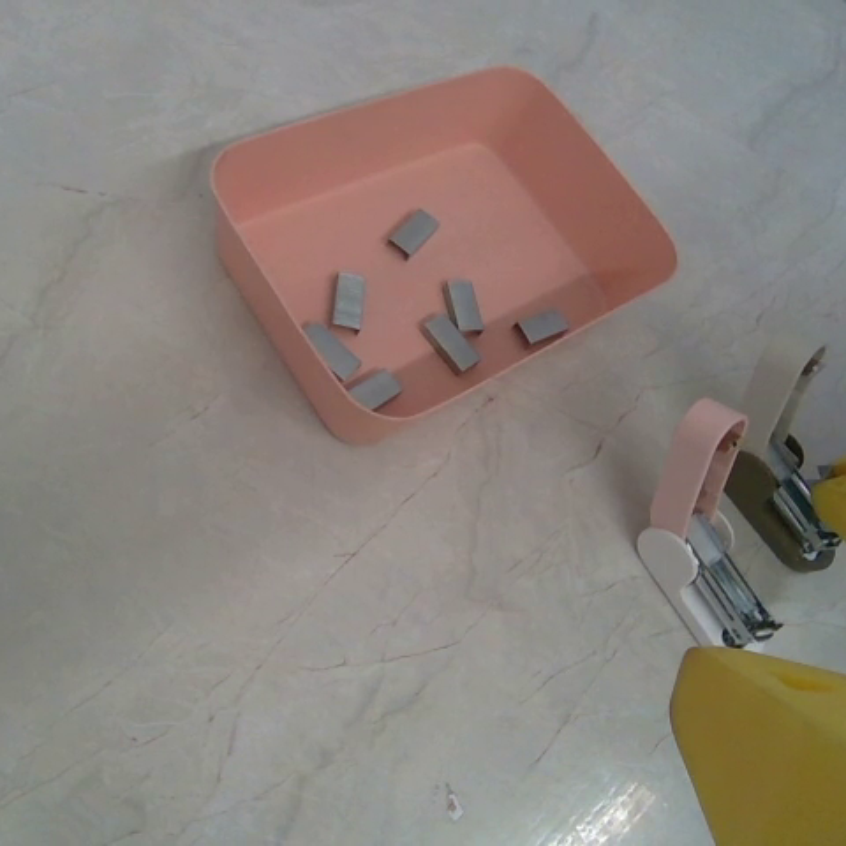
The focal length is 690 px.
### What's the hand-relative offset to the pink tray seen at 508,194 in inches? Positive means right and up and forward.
[+3.8, +0.9, +11.8]

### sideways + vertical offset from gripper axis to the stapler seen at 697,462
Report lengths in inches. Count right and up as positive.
[+5.4, -1.9]

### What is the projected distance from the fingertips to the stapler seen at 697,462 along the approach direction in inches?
5.9

